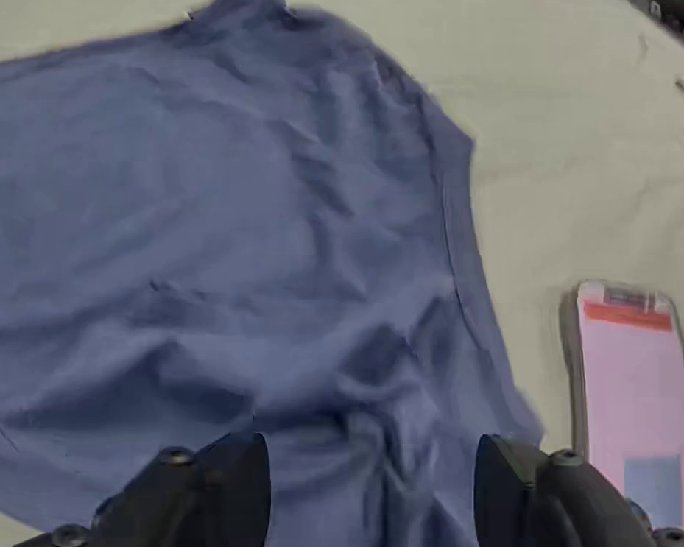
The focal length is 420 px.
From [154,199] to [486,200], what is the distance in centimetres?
21.4

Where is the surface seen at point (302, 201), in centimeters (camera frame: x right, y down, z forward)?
(-2.4, -4.4, 25.1)

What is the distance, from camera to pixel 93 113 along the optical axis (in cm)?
30.1

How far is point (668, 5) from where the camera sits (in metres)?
2.409

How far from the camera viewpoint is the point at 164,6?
1.509 ft

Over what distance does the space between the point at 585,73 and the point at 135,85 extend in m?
0.478

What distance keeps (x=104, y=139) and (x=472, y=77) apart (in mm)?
329

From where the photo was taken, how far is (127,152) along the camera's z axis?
0.274 meters

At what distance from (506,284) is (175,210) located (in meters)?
0.200

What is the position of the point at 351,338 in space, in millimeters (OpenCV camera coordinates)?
(4, 29, 188)

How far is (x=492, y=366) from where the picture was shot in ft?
0.637

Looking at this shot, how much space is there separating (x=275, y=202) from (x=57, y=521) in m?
0.210

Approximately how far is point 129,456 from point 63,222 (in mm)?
159

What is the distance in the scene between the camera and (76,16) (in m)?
0.466

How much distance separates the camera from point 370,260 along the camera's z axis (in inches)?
8.96

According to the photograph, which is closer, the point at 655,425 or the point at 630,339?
the point at 655,425

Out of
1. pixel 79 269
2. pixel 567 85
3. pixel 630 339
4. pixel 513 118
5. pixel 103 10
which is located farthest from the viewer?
pixel 103 10

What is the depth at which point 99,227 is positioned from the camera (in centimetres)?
23.3

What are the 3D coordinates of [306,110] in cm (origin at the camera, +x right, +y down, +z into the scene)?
(-2.8, -12.3, 30.2)

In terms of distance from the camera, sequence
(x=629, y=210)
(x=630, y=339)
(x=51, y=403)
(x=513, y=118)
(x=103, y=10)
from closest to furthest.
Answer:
(x=51, y=403), (x=630, y=339), (x=629, y=210), (x=513, y=118), (x=103, y=10)

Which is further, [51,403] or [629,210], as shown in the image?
[629,210]

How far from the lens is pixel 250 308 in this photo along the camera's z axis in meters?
0.207

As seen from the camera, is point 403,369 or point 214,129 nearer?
point 403,369
